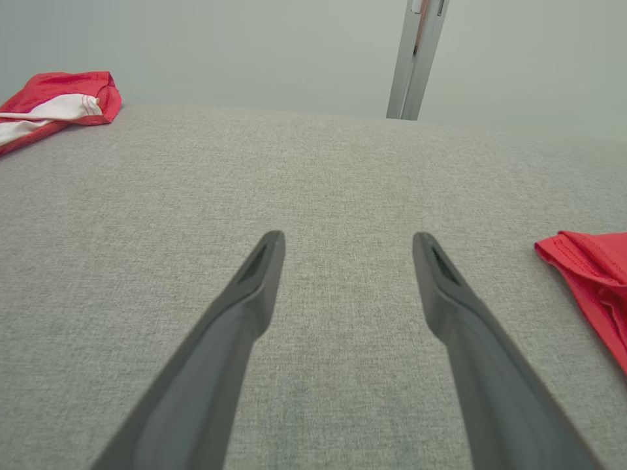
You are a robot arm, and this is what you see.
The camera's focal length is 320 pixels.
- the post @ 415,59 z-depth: 63.7cm.
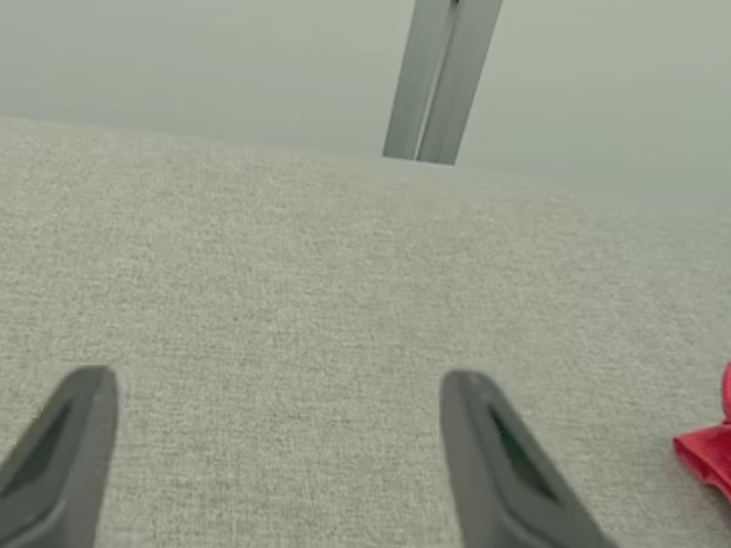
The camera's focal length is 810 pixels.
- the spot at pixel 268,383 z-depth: 27.3cm.
